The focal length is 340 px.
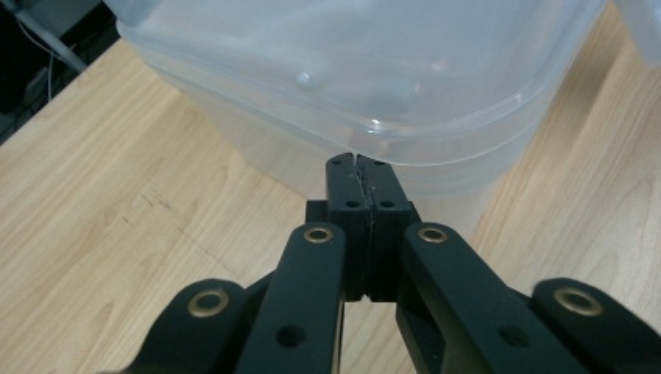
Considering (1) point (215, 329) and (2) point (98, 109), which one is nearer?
(1) point (215, 329)

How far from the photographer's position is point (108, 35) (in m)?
1.696

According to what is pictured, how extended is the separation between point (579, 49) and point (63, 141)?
42.6 cm

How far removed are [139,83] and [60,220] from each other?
14.4 cm

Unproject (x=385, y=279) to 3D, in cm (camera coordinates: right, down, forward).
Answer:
(1.5, 2.4, 8.9)

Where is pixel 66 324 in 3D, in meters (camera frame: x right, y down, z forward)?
(-0.172, 0.090, 0.219)

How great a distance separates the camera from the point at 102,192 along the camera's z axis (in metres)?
0.269

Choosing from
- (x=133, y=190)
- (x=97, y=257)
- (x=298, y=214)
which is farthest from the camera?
(x=133, y=190)

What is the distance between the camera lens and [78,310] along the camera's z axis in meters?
0.222

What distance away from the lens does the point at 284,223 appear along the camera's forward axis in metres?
0.216

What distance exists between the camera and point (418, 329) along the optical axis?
7.6 cm

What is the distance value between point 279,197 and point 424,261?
0.550ft

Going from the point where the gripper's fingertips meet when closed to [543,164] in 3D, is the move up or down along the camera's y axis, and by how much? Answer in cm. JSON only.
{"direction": "up", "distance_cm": 2.1}

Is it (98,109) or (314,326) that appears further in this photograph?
(98,109)

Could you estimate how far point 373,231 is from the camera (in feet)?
0.286

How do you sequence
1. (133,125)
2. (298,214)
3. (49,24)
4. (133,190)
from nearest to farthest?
(298,214)
(133,190)
(133,125)
(49,24)

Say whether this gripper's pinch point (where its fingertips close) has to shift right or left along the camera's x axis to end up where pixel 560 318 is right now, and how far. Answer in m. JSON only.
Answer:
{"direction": "right", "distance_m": 0.027}

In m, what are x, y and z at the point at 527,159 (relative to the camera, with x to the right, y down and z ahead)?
(0.116, -0.016, 0.198)

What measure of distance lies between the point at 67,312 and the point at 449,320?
0.264 metres

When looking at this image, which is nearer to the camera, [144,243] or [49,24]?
[144,243]

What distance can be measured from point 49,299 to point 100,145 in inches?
5.19

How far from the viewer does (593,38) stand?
0.226 meters

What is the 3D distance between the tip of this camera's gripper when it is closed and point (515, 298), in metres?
0.062

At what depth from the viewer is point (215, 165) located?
253 millimetres

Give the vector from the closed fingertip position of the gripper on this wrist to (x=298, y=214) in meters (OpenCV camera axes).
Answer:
(-0.030, 0.010, 0.104)

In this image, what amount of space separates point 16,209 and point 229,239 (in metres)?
0.210

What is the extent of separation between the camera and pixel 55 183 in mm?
288
